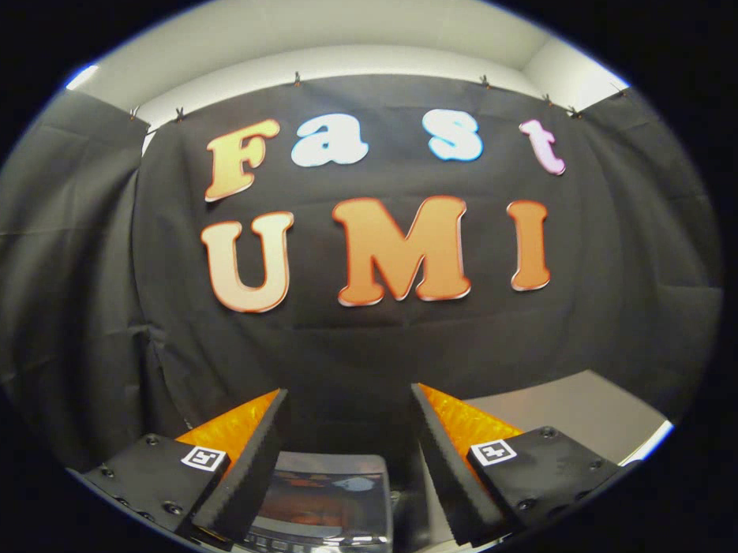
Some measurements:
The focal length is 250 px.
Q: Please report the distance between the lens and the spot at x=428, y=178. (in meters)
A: 0.685
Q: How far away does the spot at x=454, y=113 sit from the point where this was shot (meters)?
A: 0.682
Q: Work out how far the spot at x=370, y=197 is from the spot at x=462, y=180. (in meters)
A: 0.290
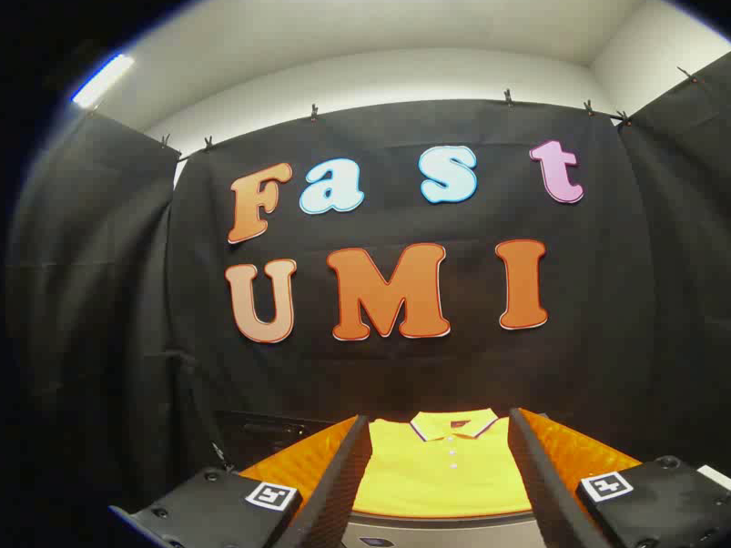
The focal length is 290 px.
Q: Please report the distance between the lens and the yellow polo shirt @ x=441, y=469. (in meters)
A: 0.345
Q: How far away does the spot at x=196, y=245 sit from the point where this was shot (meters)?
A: 1.130
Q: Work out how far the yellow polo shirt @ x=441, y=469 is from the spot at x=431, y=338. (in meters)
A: 0.549
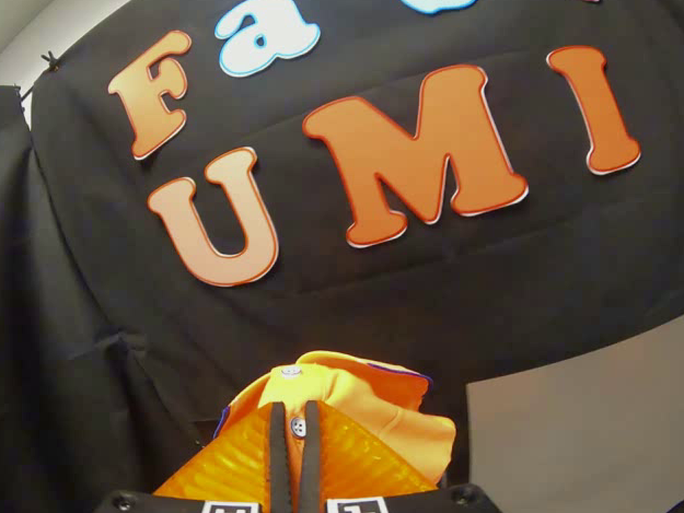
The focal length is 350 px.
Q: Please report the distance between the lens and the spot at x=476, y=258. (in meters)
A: 0.692
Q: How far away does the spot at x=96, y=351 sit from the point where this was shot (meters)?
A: 0.775
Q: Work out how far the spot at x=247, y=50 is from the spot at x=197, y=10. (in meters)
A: 0.240
